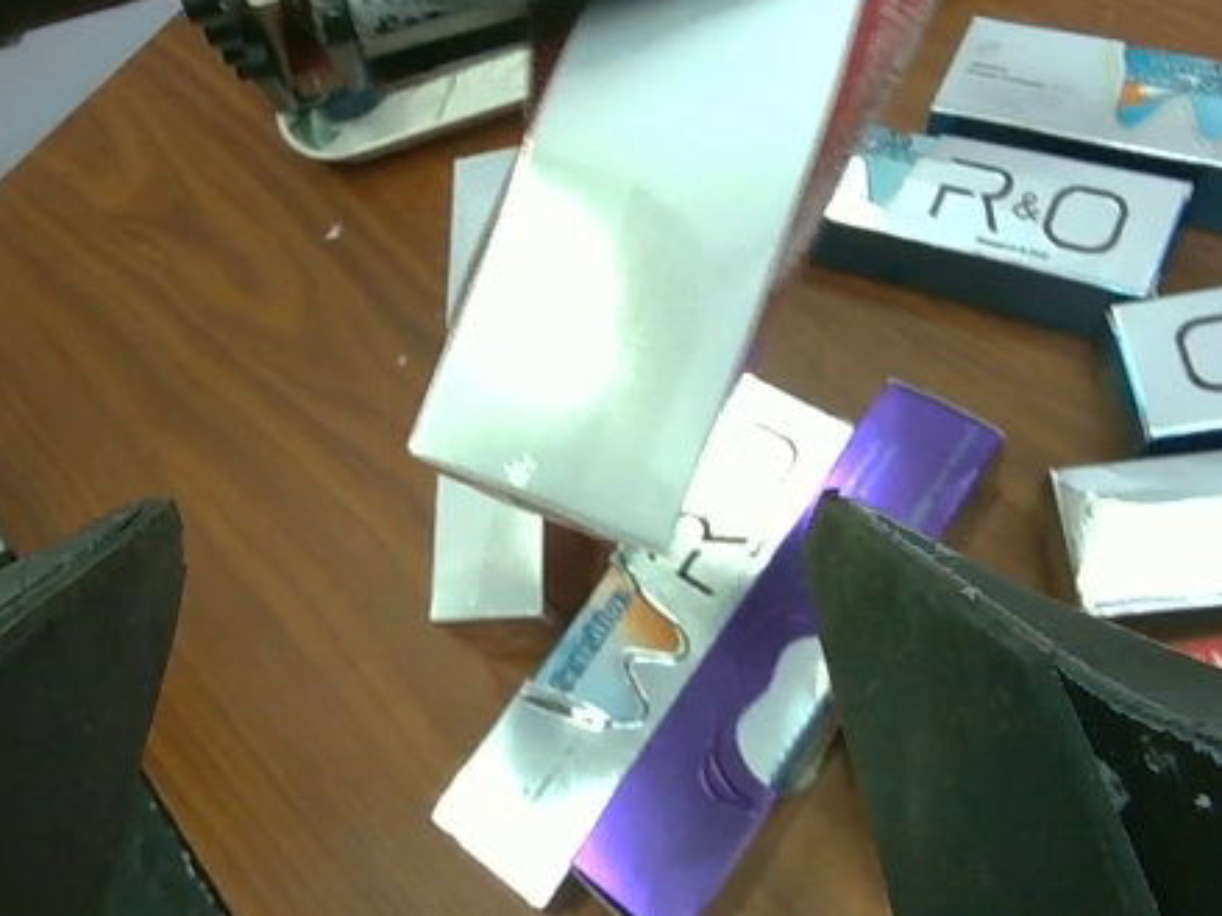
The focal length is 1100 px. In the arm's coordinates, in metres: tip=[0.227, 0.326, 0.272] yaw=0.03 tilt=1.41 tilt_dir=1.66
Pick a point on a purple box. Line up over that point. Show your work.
Purple box: pixel (741, 741)
Where the gripper would land: (747, 783)
Offset right in the picture ≈ -0.001 m
Offset up in the picture ≈ 0.012 m
Picture right, in the arm's axes = (cos(yaw), sin(yaw)) = (cos(0.03), sin(0.03)) = (1.000, 0.030)
Picture up, in the arm's axes = (-sin(yaw), cos(yaw)) = (-0.030, 1.000)
Move = offset right × picture right + offset up × picture up = -0.001 × (1.000, 0.030) + 0.012 × (-0.030, 1.000) = (-0.001, 0.012) m
Target = tip + move = (0.227, 0.326) + (-0.001, 0.012) = (0.226, 0.338) m
Distance to move = √((-0.001)² + 0.012²) = 0.012 m
Lined up before moving (within 0.02 m)? 0.012 < 0.02, so yes
